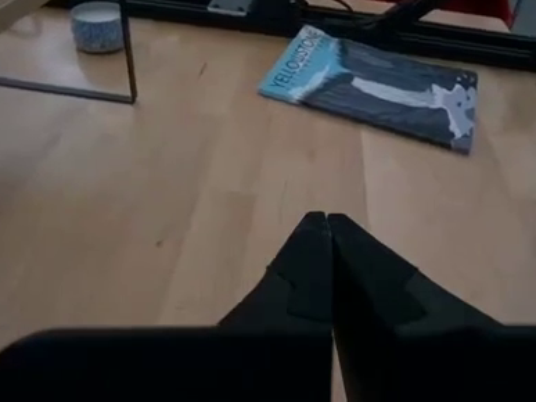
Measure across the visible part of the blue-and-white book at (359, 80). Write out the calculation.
Physical size: about 21.5 cm
Opposite edges: (281, 58), (474, 114)
Apparent size = sqrt((474 - 281)^2 + (114 - 58)^2) = 201 px
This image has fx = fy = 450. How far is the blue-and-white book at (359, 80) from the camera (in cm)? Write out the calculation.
Distance from the camera = focal length * physical size / apparent size = 450 * 21.5 / 201 = 48.1 cm
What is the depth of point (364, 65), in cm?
51.9
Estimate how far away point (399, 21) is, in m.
0.560
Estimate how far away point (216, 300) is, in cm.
27.5
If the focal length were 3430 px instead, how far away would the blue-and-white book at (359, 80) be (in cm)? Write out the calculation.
Distance from the camera = focal length * physical size / apparent size = 3430 * 21.5 / 201 = 366.9 cm
